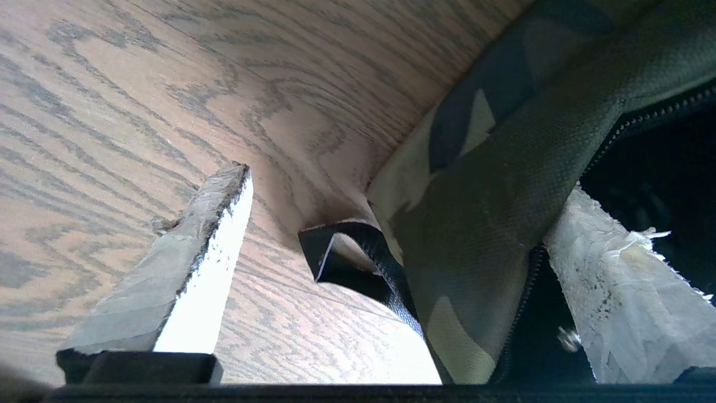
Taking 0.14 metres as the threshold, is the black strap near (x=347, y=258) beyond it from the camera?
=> yep
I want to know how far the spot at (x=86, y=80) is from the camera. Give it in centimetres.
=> 16.4 centimetres
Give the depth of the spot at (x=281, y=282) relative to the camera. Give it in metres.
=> 0.264 metres
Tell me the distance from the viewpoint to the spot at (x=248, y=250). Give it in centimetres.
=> 24.1 centimetres
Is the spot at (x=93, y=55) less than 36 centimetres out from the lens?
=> yep
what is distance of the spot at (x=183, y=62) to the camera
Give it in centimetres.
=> 16.5 centimetres
